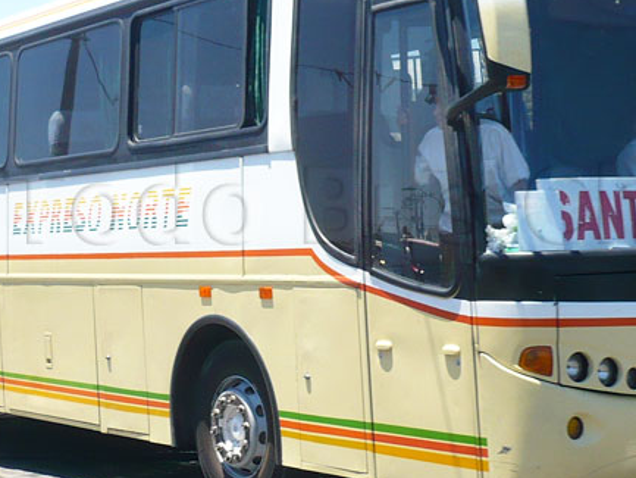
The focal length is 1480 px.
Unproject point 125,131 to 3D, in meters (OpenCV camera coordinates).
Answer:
(-1.26, -0.70, 9.63)

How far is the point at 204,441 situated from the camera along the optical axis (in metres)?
8.98

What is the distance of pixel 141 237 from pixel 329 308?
2.10 meters

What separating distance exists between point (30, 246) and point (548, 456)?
5.27 metres

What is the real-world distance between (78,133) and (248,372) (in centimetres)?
256

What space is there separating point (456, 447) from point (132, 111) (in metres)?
3.69

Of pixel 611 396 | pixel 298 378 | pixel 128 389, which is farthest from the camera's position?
pixel 128 389

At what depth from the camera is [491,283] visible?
22.0 ft

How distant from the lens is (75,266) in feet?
33.6

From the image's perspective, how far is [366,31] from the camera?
752 centimetres

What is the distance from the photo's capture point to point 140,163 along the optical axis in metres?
9.48

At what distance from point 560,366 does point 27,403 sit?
18.0ft

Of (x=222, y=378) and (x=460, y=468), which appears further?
(x=222, y=378)

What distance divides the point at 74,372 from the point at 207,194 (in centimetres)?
224

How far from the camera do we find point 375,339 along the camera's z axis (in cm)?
743

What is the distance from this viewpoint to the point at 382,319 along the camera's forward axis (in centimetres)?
736

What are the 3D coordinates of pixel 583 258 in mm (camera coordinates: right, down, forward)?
(1215, 87, 6737)

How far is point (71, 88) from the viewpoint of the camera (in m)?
10.4

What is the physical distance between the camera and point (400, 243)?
7.25m

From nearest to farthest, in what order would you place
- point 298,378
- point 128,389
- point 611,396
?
point 611,396
point 298,378
point 128,389

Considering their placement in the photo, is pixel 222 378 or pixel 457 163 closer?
pixel 457 163

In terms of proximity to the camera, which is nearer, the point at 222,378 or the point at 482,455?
the point at 482,455

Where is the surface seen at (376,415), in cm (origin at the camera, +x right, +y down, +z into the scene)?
(30, 89, 744)
